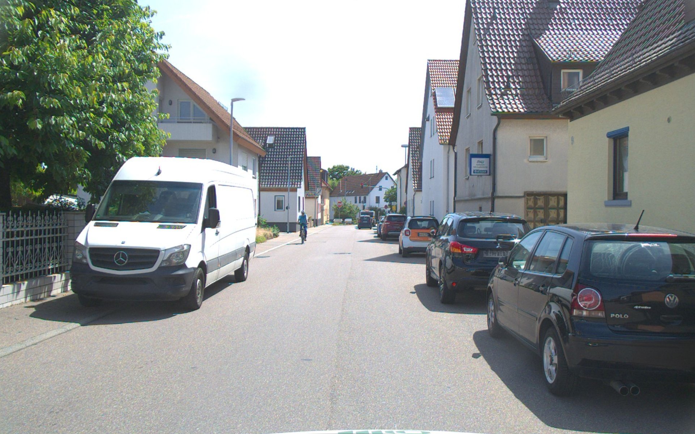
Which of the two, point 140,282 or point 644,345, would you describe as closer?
point 644,345

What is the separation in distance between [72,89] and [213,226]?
9.98 ft

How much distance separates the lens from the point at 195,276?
9.51m

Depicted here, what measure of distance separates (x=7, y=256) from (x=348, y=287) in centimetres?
637

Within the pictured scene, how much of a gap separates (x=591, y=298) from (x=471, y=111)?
22763 mm

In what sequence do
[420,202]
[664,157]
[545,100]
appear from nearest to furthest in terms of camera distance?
[664,157], [545,100], [420,202]

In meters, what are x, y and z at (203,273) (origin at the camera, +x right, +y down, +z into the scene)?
(-2.46, 0.92, 10.01)

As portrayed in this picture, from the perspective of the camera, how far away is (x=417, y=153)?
5447 centimetres

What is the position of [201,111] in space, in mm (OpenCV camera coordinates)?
(-8428, -5841, 33901)

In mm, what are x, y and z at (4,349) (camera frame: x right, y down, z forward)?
(-4020, 1477, 6907)

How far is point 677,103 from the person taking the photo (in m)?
9.55

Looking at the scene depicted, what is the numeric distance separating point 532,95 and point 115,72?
16189 millimetres

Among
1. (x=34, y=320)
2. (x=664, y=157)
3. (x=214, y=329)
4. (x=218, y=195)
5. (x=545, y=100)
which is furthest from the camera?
(x=545, y=100)

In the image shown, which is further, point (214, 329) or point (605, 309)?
point (214, 329)

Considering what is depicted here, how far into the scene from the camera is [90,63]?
9.18 meters

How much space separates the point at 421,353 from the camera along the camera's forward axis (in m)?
6.58

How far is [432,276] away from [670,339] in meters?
8.42

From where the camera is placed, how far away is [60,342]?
7.31 meters

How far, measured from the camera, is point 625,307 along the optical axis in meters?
4.70

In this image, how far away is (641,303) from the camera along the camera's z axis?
4.66 metres

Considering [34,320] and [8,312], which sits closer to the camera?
[34,320]

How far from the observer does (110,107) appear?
10.7 m

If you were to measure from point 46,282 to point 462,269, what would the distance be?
24.4ft
